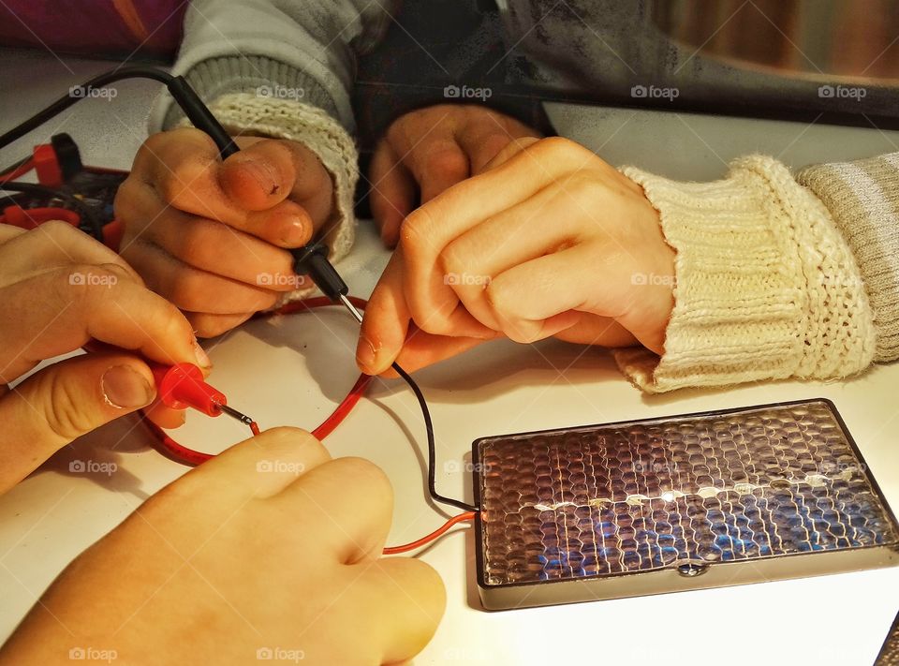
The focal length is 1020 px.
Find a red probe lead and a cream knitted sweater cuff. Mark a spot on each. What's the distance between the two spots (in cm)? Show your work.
Red probe lead: at (193, 392), depth ~ 28.0 cm
Cream knitted sweater cuff: at (754, 285), depth ~ 30.2 cm
Offset in the image plane ~ 16.3 cm
Depth offset = 30.2 - 28.0 = 2.2 cm
Straight-line distance = sqrt(offset in the image plane**2 + depth offset**2) = sqrt(16.3**2 + 2.2**2) = 16.4 cm
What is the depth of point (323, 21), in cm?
42.1
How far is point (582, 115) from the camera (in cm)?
39.2
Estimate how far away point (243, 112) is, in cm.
35.4
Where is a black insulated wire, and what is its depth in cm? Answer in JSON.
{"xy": [431, 445], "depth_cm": 29.3}
